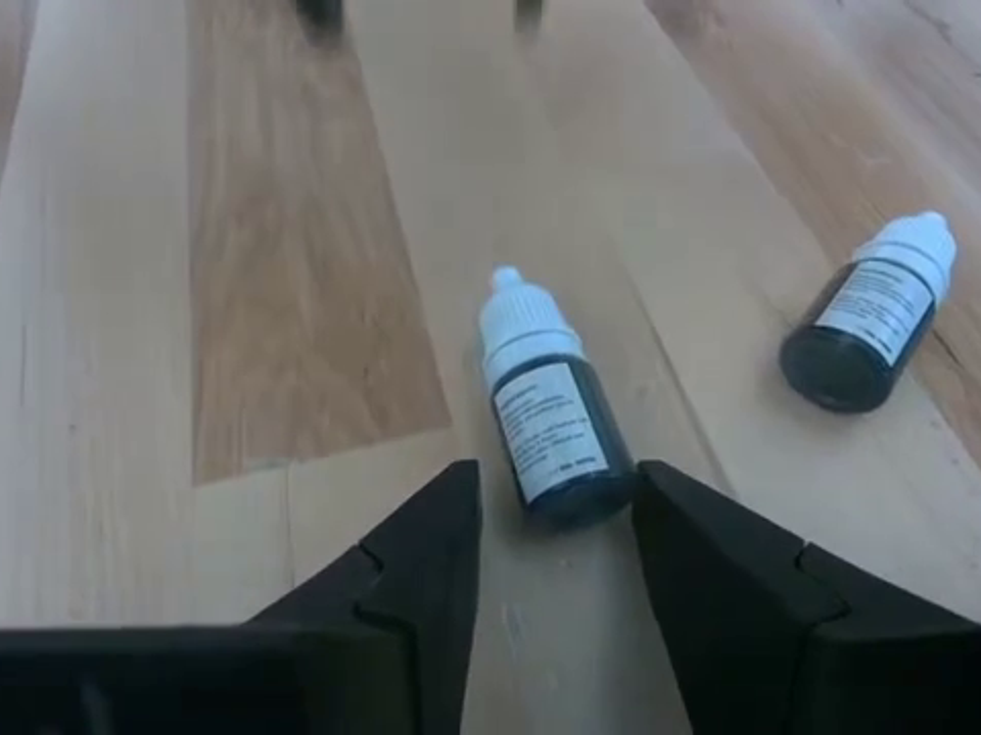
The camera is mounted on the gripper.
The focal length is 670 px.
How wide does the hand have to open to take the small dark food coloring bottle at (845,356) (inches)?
~0.7 in
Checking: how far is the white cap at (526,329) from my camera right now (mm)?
~112 mm
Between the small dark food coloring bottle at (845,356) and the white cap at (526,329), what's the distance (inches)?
~2.1 in
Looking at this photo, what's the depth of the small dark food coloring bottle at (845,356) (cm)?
~11.0 cm
